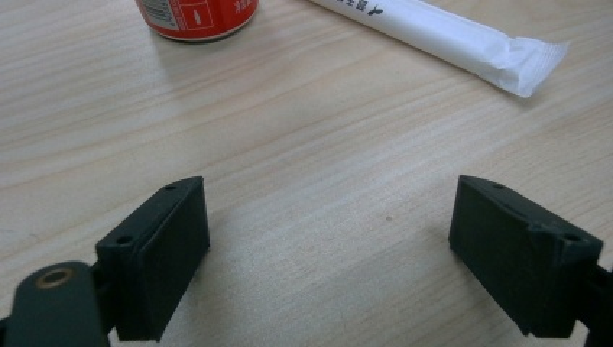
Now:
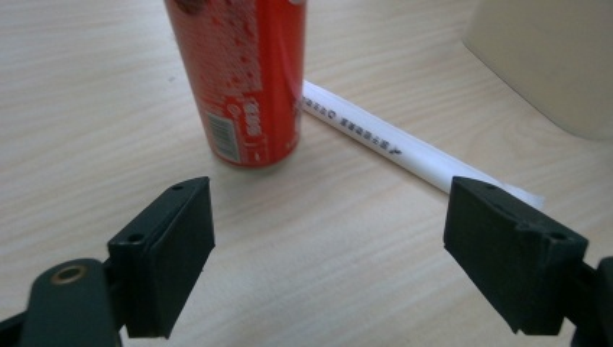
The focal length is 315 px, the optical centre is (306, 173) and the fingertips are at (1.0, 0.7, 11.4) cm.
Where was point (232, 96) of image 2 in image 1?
out of view
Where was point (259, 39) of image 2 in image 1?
out of view
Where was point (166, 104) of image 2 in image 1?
out of view
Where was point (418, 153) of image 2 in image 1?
[404, 10]
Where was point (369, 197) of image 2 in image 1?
[342, 67]
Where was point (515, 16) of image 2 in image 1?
out of view
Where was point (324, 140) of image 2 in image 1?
[289, 12]
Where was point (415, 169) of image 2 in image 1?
[401, 32]
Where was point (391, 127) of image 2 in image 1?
out of view
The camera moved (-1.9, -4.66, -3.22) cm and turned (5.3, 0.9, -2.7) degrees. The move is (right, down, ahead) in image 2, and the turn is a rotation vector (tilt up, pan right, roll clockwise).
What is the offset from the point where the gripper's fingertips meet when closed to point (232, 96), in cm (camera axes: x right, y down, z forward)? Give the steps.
Same point in image 1: out of view, so can't triangulate
Depth ≈ 13.4 cm
Right of the camera = (x − centre x) × depth / focal length = (232 − 306) × 13.4 / 315 = -3.1 cm
Down from the camera = (y − centre y) × depth / focal length = (96 − 173) × 13.4 / 315 = -3.3 cm
From the fingertips = (right, down, depth) − fingertips = (-3.1, -3.3, 13.4) − (1.0, 0.7, 11.4) = (-4.1, -4.0, 2.0) cm
Would closing now pinch that exact spot? no
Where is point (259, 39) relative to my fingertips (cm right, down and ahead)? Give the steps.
Same point in image 1: out of view, so can't triangulate
Depth ≈ 11.5 cm
Right of the camera = (x − centre x) × depth / focal length = (259 − 306) × 11.5 / 315 = -1.7 cm
Down from the camera = (y − centre y) × depth / focal length = (39 − 173) × 11.5 / 315 = -4.9 cm
From the fingertips = (right, down, depth) − fingertips = (-1.7, -4.9, 11.5) − (1.0, 0.7, 11.4) = (-2.7, -5.6, 0.1) cm
Would closing now pinch that exact spot? no
